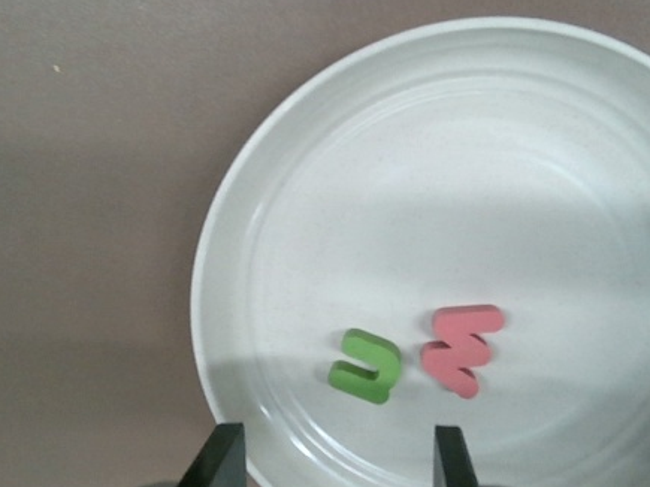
1. From the camera, how far is the beige plate at column 617, row 187? Reply in plain English.
The camera sees the beige plate at column 617, row 187 at a depth of 0.193 meters.
2. At what distance from the camera does point column 390, row 196 appear? Reply in plain English.
Seen from the camera, point column 390, row 196 lies at a depth of 0.203 meters.
3. Can you tell if point column 450, row 266 is more than 0.1 meters away from the camera? (Y/N)
Y
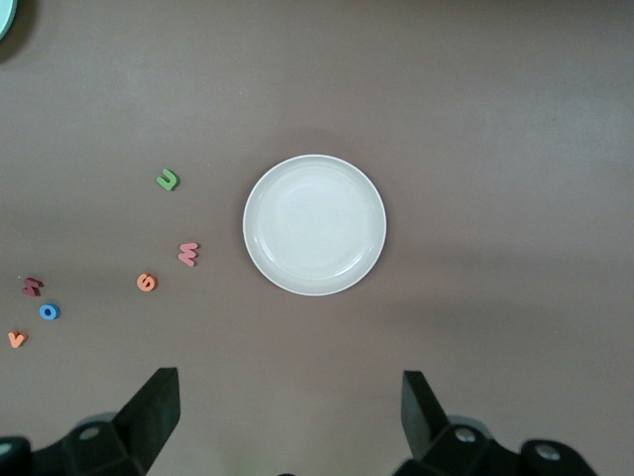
4. From the camera, how far is the beige plate at column 314, row 225? Reply in plain English.
The camera sees the beige plate at column 314, row 225 at a depth of 0.550 meters.
5. At what distance from the camera does point column 238, row 37 appear? Reply in plain English.
Seen from the camera, point column 238, row 37 lies at a depth of 0.504 meters.
6. Can you tell if point column 358, row 387 is more than 1 meter away from the camera? (Y/N)
N
